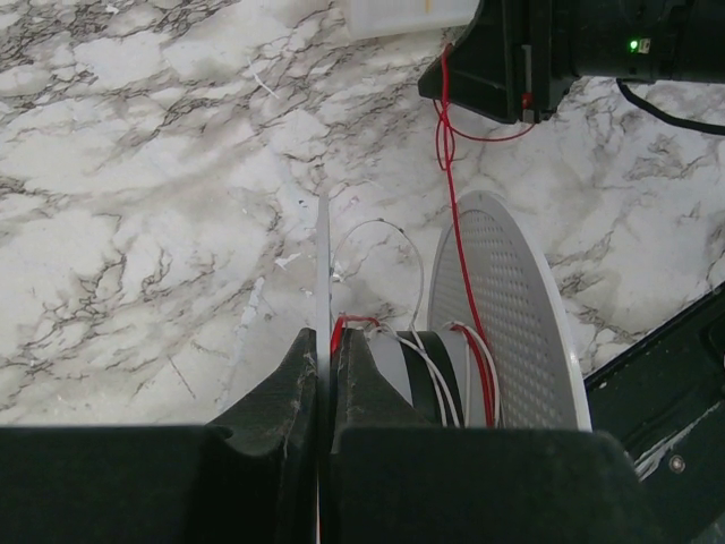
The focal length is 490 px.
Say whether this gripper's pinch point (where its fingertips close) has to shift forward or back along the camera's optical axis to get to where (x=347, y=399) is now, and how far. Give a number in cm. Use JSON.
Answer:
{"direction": "back", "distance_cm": 6.0}

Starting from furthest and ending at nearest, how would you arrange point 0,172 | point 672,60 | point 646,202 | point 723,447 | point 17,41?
point 646,202 > point 723,447 > point 17,41 > point 0,172 > point 672,60

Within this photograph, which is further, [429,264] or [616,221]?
[616,221]

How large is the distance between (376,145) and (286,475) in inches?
13.42

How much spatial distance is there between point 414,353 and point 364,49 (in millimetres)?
277

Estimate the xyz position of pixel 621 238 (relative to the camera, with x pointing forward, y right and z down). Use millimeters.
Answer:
(395, 208, -27)

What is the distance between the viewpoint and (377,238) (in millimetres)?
351

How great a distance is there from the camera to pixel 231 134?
34.7 cm

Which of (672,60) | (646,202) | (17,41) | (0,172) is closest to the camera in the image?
(672,60)

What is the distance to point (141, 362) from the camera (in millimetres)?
298

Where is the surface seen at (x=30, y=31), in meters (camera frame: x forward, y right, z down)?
(0.335, -0.230, -0.166)

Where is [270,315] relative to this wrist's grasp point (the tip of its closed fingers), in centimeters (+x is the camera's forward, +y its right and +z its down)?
(17.3, -5.2, 0.8)

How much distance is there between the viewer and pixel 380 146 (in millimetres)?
369

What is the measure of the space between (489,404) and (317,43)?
12.18 inches

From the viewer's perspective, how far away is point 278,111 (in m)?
0.358

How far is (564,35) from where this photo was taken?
25.0 cm

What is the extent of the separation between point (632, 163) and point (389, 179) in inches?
8.53

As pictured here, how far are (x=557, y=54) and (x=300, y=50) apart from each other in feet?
0.652

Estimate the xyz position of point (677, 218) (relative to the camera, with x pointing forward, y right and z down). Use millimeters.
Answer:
(412, 265, -45)

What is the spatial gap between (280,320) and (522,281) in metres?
0.191

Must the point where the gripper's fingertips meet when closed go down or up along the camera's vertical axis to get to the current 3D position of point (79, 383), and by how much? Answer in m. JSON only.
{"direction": "down", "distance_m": 0.046}

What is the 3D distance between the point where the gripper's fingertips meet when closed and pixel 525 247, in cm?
7.1

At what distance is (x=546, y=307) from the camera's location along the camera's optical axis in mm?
152

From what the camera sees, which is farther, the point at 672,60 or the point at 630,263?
the point at 630,263

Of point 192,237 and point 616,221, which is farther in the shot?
point 616,221

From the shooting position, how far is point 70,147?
1.053ft

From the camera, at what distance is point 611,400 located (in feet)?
1.167
